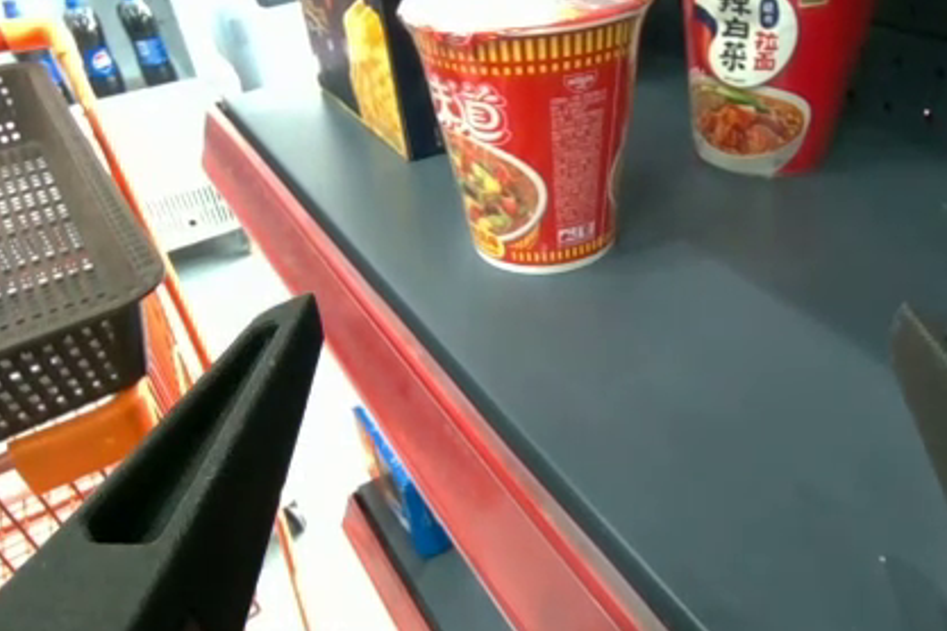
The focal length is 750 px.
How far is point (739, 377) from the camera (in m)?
0.250
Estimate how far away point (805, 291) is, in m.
0.285
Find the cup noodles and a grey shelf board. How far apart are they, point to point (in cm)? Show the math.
Cup noodles: pixel (525, 121), depth ≈ 25.0 cm
Grey shelf board: pixel (789, 436), depth ≈ 22.8 cm
Difference across the image ≈ 13.2 cm
Depth difference = 25.0 - 22.8 = 2.2 cm
Total distance = √(difference across the image² + depth difference²) = √(13.2² + 2.2²) = 13.4 cm
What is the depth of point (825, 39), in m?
0.307
